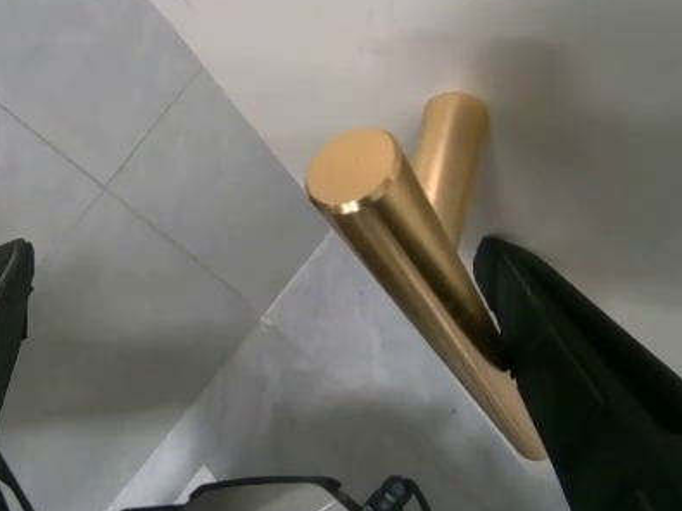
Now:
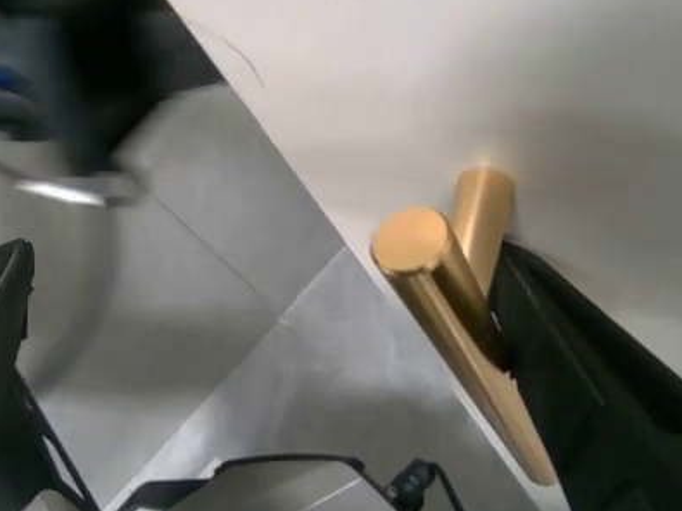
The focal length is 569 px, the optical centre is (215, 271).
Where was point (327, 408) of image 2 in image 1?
[313, 408]
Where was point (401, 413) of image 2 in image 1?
[388, 410]
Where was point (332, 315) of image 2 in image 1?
[314, 312]
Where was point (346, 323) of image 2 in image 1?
[328, 320]
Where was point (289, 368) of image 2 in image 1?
[273, 369]
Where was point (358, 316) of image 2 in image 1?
[340, 312]
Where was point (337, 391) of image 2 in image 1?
[323, 390]
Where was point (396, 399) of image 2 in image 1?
[382, 396]
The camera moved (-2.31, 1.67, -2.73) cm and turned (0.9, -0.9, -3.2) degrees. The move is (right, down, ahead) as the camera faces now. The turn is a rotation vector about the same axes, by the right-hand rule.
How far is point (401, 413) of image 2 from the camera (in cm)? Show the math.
Match in image 1: (388, 410)
Lens distortion: small
Corrected for the turn = (388, 410) rotated by (-0.9, 0.9, 3.2) degrees = (390, 430)
Parallax in y = 430 - 413 = 17 px
Pixels from centre = 430 - 271 = 159 px
Depth = (focal length * move down - pixels from centre * move ahead) / parallax = (569 * 1.67 - 159 * (-2.73)) / 17 = (950.23 - (-434.07)) / 17 = 1384.3 / 17 = 81.4 cm
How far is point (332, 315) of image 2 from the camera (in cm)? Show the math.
Match in image 1: (314, 312)
Lens distortion: small
Corrected for the turn = (314, 312) rotated by (-0.9, 0.9, 3.2) degrees = (321, 327)
Parallax in y = 327 - 315 = 12 px
Pixels from centre = 327 - 271 = 56 px
Depth = (focal length * move down - pixels from centre * move ahead) / parallax = (569 * 1.67 - 56 * (-2.73)) / 12 = (950.23 - (-152.88)) / 12 = 1103.11 / 12 = 91.9 cm
